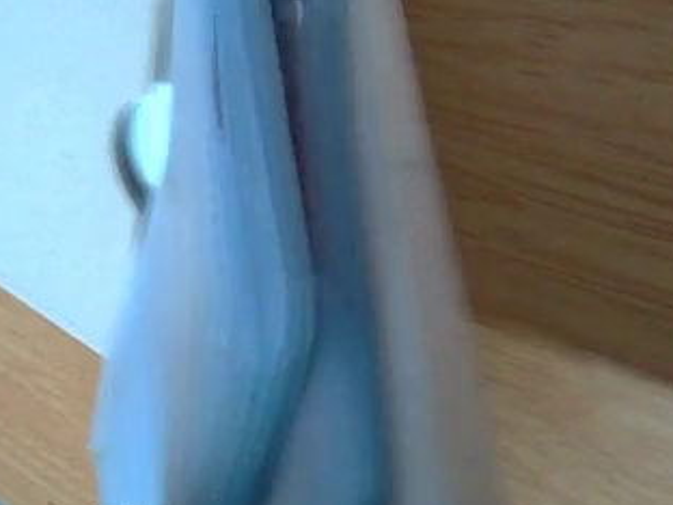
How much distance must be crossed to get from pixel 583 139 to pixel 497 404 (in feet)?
0.14

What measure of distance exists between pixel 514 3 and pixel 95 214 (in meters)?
0.09

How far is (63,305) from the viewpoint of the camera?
17.5 centimetres

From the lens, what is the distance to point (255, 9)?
0.306 feet

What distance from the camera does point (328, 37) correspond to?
0.09 metres

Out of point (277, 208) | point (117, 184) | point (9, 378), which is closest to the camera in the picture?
point (277, 208)

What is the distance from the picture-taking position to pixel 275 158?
3.39 inches

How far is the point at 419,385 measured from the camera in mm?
77

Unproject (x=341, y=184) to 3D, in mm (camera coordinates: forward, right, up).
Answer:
(87, 0, 7)

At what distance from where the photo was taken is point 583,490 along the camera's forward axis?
0.12m

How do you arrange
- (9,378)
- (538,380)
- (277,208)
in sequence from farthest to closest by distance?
(9,378)
(538,380)
(277,208)

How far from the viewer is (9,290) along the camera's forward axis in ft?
0.62

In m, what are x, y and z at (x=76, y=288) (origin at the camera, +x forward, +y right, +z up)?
(0.168, -0.053, -0.007)

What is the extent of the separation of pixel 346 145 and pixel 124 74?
0.180 feet

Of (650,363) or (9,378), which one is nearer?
(650,363)

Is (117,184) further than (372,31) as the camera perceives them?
Yes

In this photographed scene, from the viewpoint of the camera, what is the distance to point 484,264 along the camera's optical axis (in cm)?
10.8

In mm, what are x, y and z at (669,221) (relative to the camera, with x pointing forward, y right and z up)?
(92, 34, 3)

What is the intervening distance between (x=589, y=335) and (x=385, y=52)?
0.04 meters

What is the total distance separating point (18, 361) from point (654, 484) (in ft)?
0.50

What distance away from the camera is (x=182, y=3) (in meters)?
0.11

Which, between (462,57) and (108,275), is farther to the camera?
(108,275)

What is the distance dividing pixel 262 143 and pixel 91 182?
71mm
